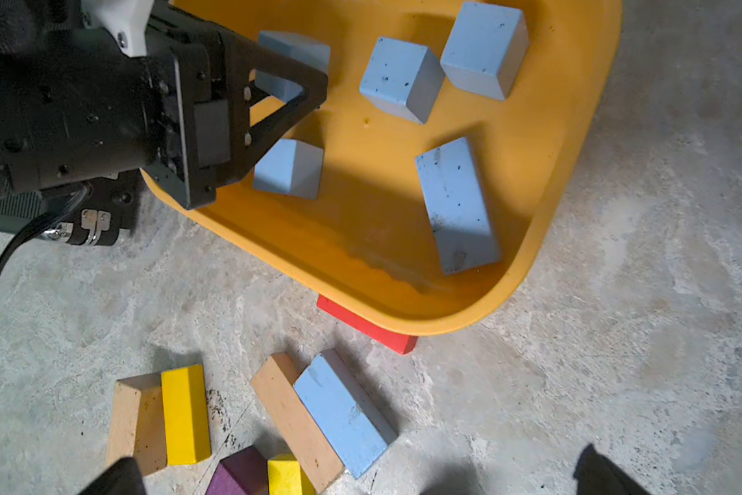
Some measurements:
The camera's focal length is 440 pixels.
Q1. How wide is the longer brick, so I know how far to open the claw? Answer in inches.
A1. 1.1 in

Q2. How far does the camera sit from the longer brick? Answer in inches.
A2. 8.6 in

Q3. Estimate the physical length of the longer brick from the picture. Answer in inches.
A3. 2.3 in

